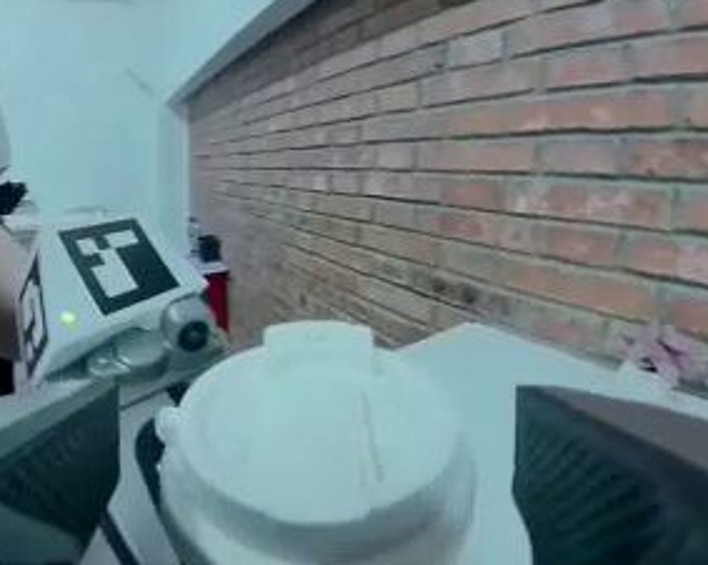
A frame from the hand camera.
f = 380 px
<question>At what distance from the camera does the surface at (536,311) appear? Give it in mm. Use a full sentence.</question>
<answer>The distance from the camera to the surface at (536,311) is 550 millimetres.</answer>
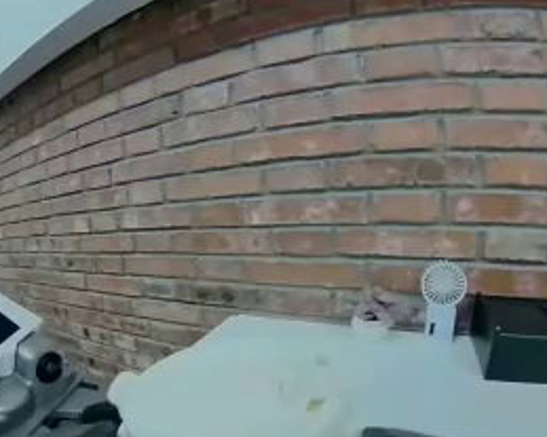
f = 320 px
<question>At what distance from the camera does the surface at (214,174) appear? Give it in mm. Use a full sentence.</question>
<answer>The distance from the camera to the surface at (214,174) is 637 millimetres.</answer>
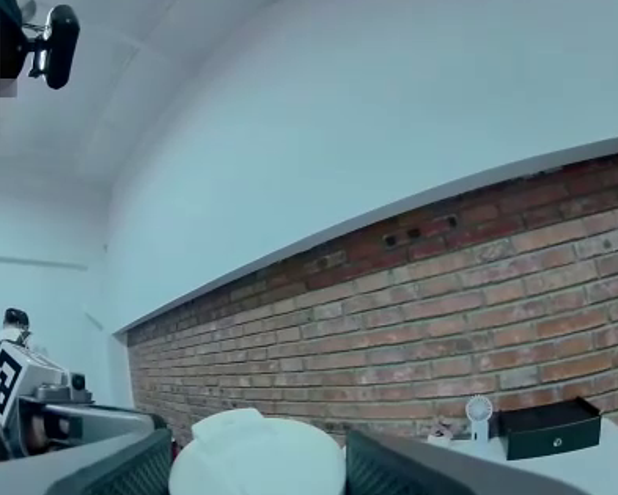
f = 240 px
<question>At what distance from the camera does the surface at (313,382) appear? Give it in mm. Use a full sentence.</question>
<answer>The distance from the camera to the surface at (313,382) is 764 millimetres.</answer>
